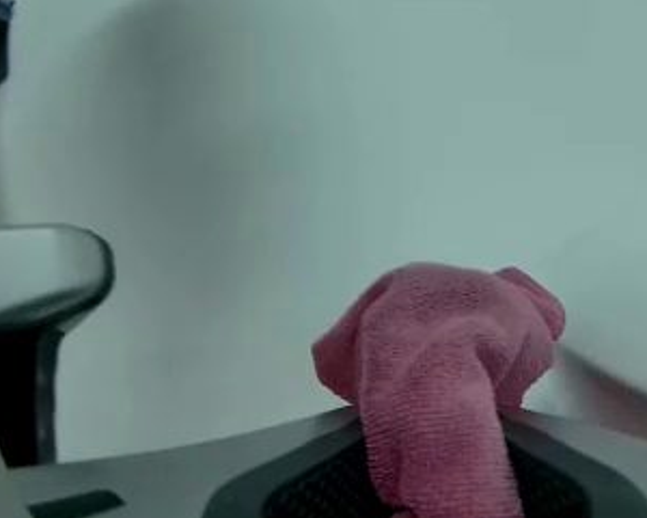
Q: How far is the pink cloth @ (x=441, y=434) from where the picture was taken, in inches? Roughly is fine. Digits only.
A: 3
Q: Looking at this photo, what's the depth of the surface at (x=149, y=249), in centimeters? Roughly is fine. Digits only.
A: 32
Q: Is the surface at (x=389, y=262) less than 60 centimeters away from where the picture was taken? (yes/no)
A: yes
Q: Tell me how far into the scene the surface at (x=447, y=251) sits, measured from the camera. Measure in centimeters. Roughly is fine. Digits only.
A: 29
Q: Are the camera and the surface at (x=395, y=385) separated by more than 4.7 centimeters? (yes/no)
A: yes
